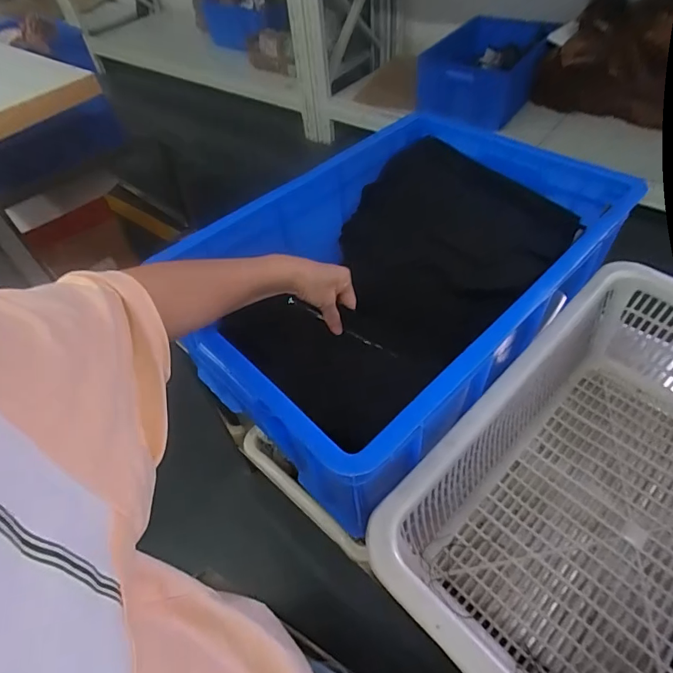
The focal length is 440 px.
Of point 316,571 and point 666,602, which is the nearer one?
point 666,602

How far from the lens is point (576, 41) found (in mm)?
1669

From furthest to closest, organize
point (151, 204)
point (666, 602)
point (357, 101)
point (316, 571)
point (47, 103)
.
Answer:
point (357, 101) → point (151, 204) → point (316, 571) → point (47, 103) → point (666, 602)

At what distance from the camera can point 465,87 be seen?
5.215 ft

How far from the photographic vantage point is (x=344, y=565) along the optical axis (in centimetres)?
91.5

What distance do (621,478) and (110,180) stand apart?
1388 mm

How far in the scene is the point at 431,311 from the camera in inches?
21.89

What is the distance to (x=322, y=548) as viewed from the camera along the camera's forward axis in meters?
0.938

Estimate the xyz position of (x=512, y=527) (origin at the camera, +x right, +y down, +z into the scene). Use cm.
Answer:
(19.2, 20.8, 47.7)

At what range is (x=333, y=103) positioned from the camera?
2.006m

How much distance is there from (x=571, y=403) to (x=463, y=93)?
4.694 ft

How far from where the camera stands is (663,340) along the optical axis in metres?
0.536

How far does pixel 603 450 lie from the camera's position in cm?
52.1

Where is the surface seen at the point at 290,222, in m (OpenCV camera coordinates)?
(-0.065, -0.160, 0.614)

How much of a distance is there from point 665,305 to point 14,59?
1368 mm

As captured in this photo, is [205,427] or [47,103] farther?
[205,427]

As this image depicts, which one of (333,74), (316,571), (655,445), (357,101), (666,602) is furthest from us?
(333,74)

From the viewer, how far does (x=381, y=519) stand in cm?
36.7

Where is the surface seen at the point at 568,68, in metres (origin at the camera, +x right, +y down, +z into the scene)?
(0.890, -1.027, 1.681)

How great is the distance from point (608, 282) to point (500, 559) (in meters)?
0.339

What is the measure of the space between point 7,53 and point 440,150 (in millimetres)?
1031

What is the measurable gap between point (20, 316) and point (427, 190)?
1.935 feet

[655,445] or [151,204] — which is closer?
[655,445]
